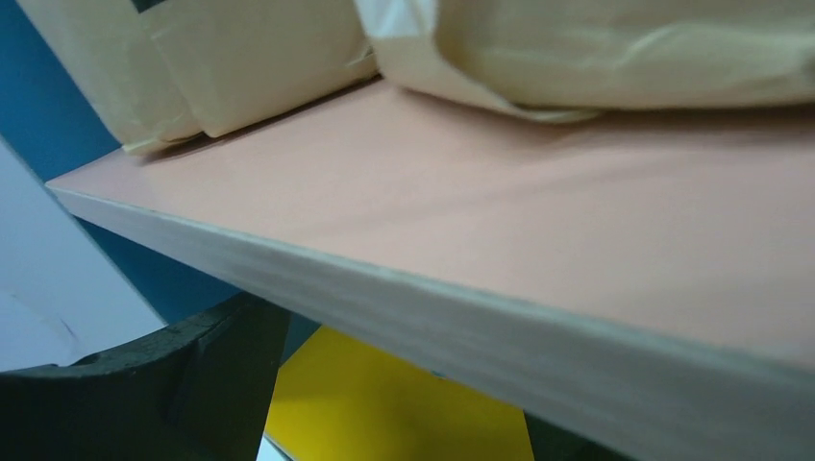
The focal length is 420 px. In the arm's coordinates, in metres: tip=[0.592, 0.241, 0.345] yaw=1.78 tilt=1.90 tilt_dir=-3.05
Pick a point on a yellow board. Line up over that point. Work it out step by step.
Yellow board: pixel (363, 407)
Spot straight below the gripper: (442, 386)
Gap right in the image ≈ -0.036 m
Gap up in the image ≈ -0.003 m
Image right, in the arm's axes = (cos(yaw), sin(yaw)) = (cos(1.78), sin(1.78)) = (-0.208, 0.978)
Image up, in the arm's axes = (-sin(yaw), cos(yaw)) = (-0.978, -0.208)
Move = gap right · image right + gap up · image up = -0.036 · (-0.208, 0.978) + (-0.003) · (-0.978, -0.208) = (0.010, -0.035) m
Goal = tip + move = (0.592, 0.241) + (0.010, -0.035) = (0.602, 0.206) m
Length of the move = √(0.010² + (-0.035)²) = 0.036 m
Lined up to begin with (within 0.02 m)? 0.036 ≥ 0.02, so no
